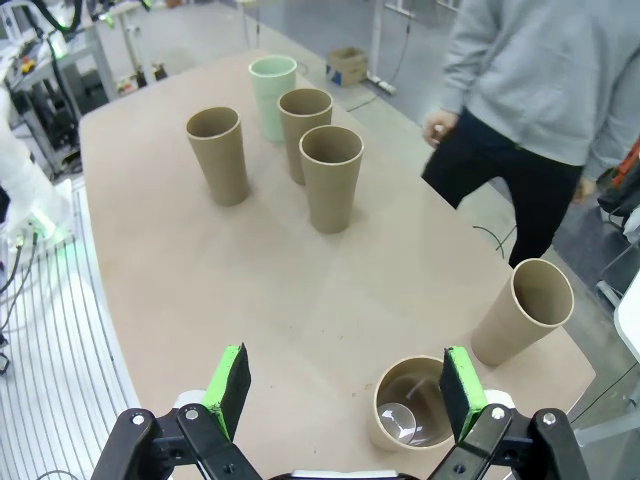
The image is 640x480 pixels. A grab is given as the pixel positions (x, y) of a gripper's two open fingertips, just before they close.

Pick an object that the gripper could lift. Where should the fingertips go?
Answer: [[302, 178], [364, 170]]

